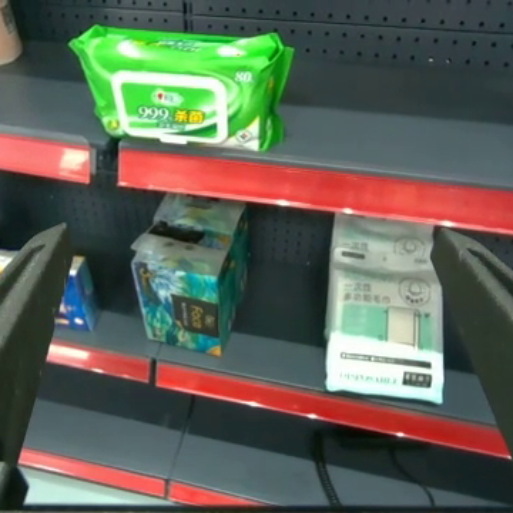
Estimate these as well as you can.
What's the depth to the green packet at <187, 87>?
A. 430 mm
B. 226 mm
A. 430 mm
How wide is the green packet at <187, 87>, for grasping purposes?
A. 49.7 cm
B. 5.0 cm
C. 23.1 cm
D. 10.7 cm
D. 10.7 cm
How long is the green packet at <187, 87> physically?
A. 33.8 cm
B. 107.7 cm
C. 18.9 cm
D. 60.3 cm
C. 18.9 cm
